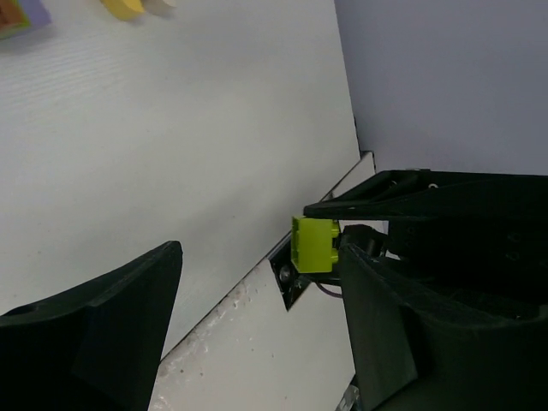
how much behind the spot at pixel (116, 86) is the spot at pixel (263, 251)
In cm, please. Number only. 19.8
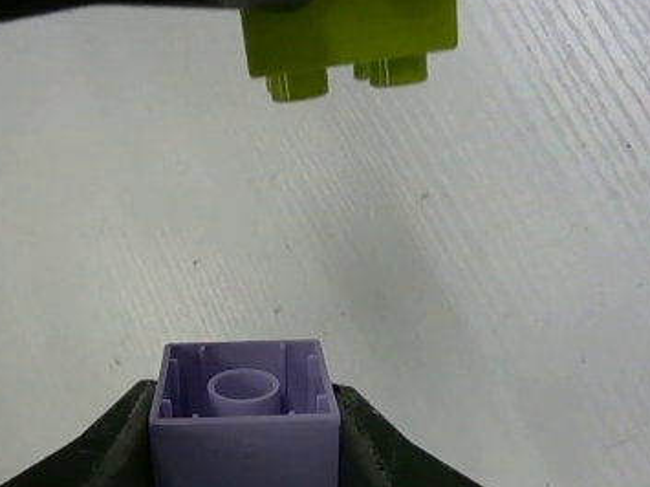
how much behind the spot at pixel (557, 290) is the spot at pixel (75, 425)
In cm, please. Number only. 4.5
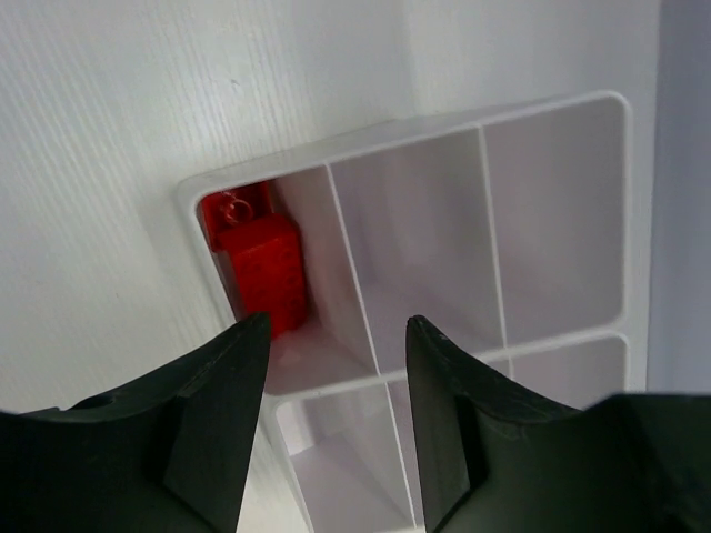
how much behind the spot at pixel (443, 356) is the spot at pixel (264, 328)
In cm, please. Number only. 4.1
